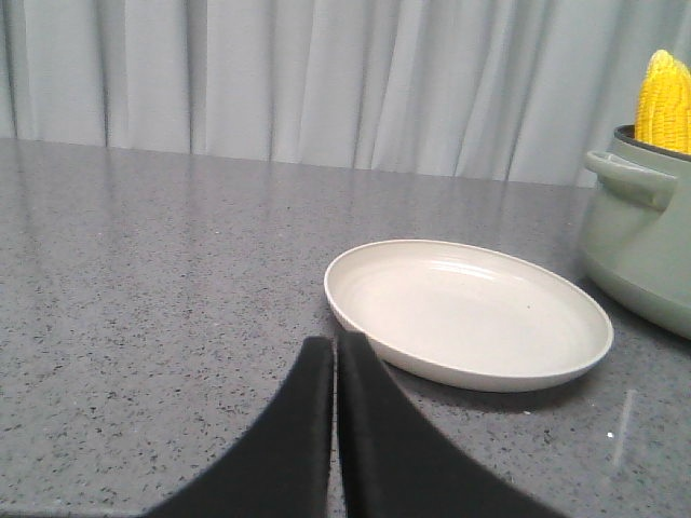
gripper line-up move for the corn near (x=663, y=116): 0.273 m to the right and 0.002 m up.
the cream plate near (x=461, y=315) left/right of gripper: Right.
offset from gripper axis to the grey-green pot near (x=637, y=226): 0.226 m to the right and 0.066 m down.
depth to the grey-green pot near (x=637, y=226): 0.394 m.
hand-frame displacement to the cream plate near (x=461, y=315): 0.098 m to the right, 0.127 m down and 0.242 m forward.
